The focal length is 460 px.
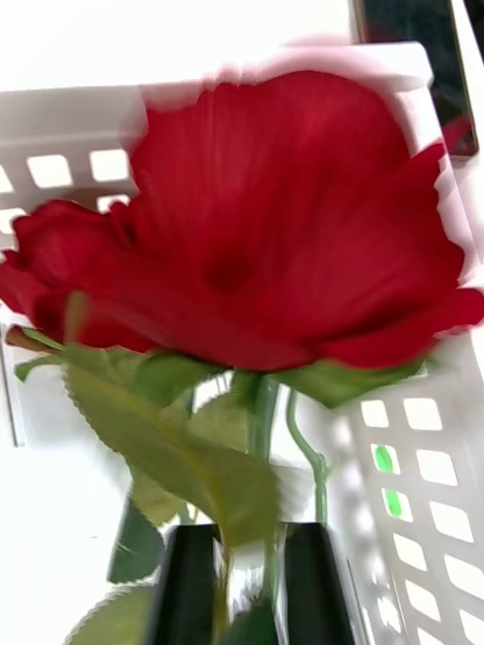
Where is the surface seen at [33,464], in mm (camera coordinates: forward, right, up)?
(228, -104, -71)

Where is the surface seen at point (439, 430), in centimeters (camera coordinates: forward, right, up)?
(20.8, 8.9, -4.9)

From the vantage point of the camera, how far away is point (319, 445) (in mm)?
265

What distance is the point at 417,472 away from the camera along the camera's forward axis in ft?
0.743

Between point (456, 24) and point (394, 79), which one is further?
point (456, 24)

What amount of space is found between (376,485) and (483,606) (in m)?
0.073

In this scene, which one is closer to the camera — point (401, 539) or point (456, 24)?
point (401, 539)

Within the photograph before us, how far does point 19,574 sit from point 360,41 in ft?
1.285

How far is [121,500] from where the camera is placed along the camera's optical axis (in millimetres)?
235

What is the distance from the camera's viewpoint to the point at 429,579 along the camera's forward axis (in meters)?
0.232

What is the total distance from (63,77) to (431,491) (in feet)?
0.762

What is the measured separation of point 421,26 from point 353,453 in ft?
1.034

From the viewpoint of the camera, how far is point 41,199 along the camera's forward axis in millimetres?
207

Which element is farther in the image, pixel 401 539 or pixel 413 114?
pixel 401 539

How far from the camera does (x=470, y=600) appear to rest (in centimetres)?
20.8

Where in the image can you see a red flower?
[256,227]

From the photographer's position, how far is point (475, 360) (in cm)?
18.3

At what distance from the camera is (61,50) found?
274mm
